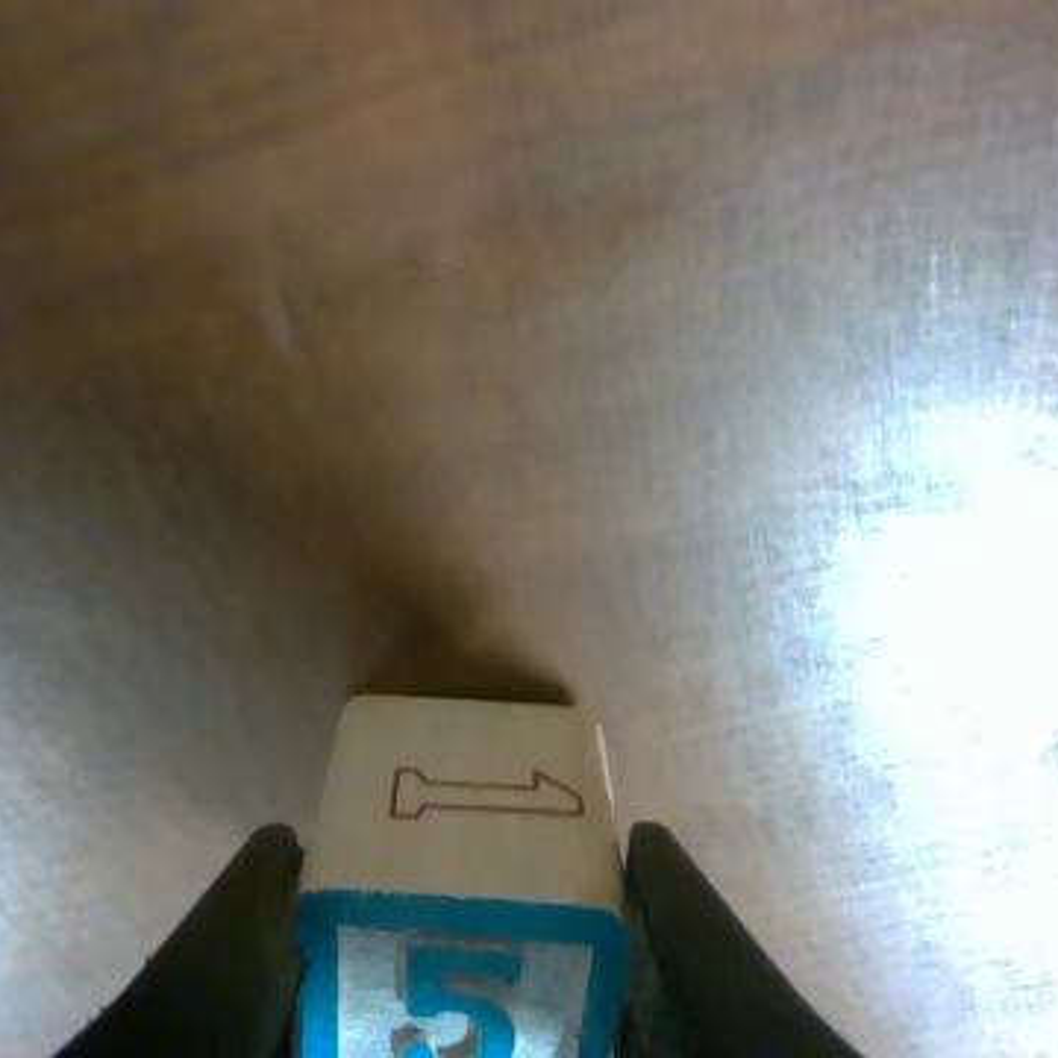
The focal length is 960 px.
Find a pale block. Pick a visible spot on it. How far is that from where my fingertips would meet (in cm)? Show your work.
Where the fingertips would meet: pixel (454, 875), depth ~ 9.5 cm
Pale block: pixel (459, 877), depth ~ 7.7 cm
Ahead = object depth - fingertip depth = 7.7 - 9.5 = -1.8 cm
Right of the fingertips ~ 0.1 cm
Down from the fingertips ~ -0.7 cm
Distance = sqrt(ahead**2 + right**2 + down**2) = sqrt((-1.8)**2 + 0.1**2 + (-0.7)**2) = 1.9 cm
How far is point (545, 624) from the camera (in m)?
0.108
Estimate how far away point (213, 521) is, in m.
0.099
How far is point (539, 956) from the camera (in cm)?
7.6
